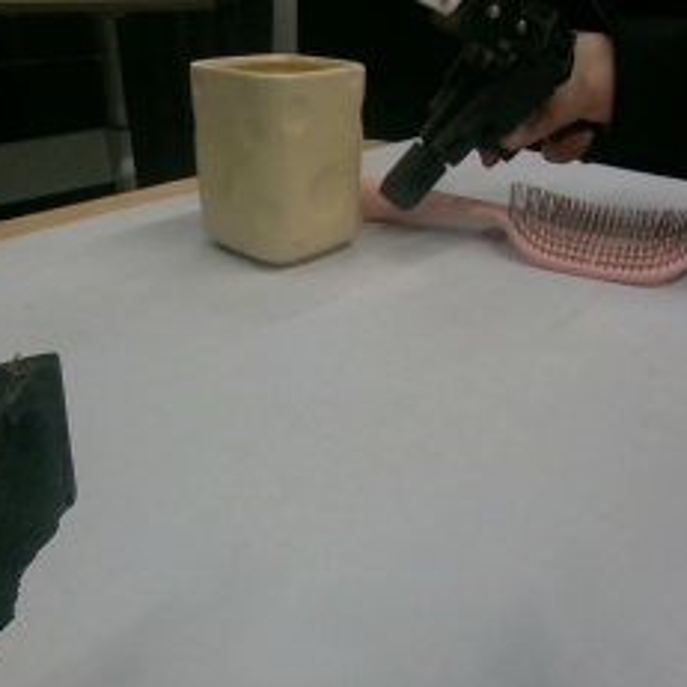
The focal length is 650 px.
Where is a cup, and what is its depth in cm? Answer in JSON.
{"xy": [278, 102], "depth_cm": 33.9}
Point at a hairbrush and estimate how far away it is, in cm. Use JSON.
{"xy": [614, 245], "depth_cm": 41.2}
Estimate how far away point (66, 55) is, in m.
1.733
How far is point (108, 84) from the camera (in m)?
1.714
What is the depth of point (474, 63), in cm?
38.9
